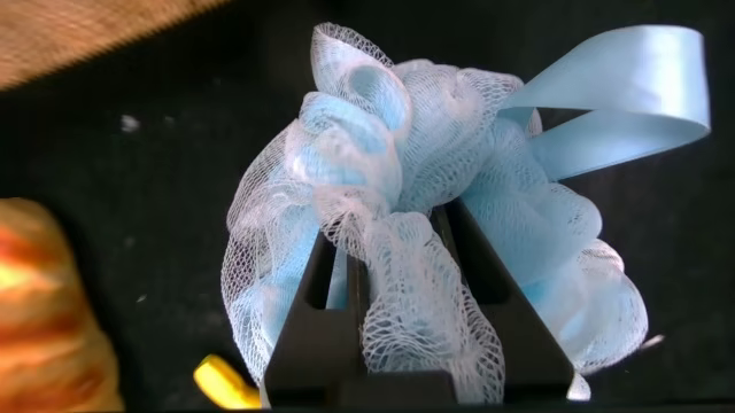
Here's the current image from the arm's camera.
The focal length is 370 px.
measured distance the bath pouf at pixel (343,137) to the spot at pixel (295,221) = 3 centimeters
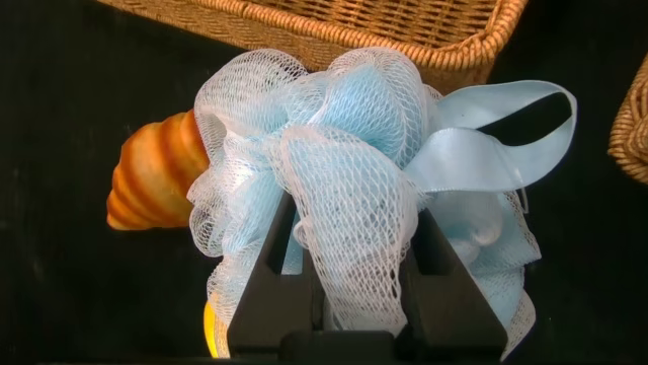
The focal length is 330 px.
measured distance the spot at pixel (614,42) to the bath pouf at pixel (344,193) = 22 centimeters
